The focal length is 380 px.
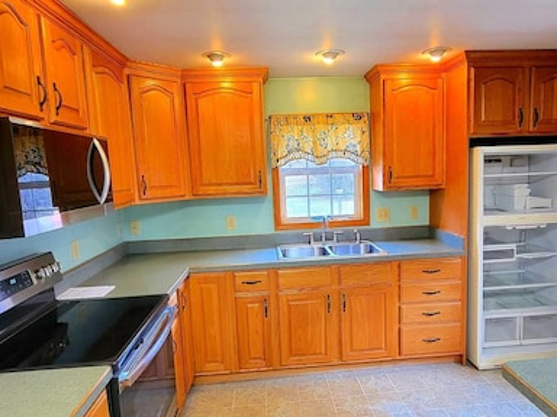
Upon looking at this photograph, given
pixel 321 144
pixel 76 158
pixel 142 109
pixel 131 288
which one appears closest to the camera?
pixel 76 158

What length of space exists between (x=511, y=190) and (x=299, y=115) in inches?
67.6

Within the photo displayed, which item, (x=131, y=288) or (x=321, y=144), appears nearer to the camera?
(x=131, y=288)

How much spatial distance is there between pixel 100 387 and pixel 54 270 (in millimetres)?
927

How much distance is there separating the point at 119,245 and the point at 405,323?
2.25m

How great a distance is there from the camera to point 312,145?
3.09 m

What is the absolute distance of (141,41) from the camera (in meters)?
2.20

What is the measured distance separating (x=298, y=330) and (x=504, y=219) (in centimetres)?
167

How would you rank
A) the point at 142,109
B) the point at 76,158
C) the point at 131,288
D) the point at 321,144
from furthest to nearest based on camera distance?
the point at 321,144 > the point at 142,109 > the point at 131,288 > the point at 76,158

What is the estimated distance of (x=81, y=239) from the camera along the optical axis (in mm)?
2467

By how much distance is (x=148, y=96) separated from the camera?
2.64 metres

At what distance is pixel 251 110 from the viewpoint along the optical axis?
284 cm

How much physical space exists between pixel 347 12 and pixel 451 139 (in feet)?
4.66

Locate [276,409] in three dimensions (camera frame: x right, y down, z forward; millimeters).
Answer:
(-9, 1281, 2430)

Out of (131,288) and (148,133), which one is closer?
(131,288)

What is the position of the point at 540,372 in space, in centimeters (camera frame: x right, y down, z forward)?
(76, 48, 106)

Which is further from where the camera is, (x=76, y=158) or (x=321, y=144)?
(x=321, y=144)

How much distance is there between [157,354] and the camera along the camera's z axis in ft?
6.01

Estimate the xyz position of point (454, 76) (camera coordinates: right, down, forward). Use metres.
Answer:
(1.29, -0.97, 2.71)

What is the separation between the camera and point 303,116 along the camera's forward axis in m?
3.06

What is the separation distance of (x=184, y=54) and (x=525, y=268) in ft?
10.0

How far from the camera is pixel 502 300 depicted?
9.67 ft

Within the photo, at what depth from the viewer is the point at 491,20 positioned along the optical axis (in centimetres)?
198
